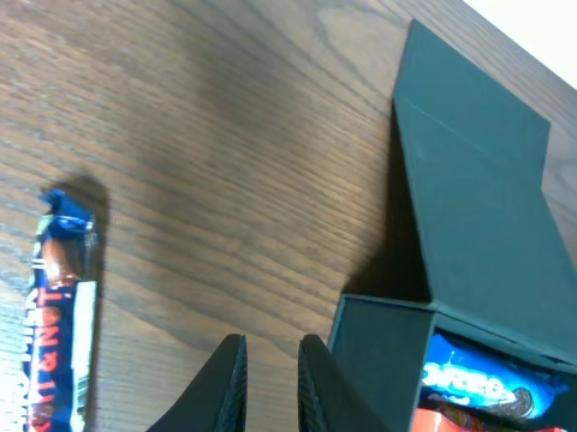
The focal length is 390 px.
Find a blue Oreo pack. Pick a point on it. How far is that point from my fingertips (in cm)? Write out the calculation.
Where the fingertips would meet: pixel (265, 354), depth ≈ 9.5 cm
Blue Oreo pack: pixel (471, 378), depth ≈ 26.4 cm
Ahead = object depth − fingertip depth = 26.4 − 9.5 = 16.9 cm
Right of the fingertips ≈ 13.9 cm
Down from the fingertips ≈ 7.7 cm
Straight-line distance = √(ahead² + right² + down²) = √(16.9² + 13.9² + 7.7²) = 23.2 cm
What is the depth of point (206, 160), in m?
0.244
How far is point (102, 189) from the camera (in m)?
0.217
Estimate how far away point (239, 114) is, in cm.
25.6
